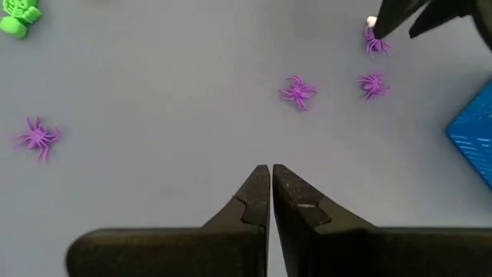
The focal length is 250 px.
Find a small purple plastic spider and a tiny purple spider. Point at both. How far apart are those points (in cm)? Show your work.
Small purple plastic spider: pixel (300, 91), depth: about 21.5 cm
Tiny purple spider: pixel (374, 88), depth: about 22.7 cm
Difference in the image plane: about 7.1 cm
Depth difference = 22.7 - 21.5 = 1.2 cm
Total distance = sqrt(difference in the image plane^2 + depth difference^2) = sqrt(7.1^2 + 1.2^2) = 7.2 cm
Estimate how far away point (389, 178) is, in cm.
23.1
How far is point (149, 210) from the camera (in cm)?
19.5
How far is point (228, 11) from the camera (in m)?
0.207
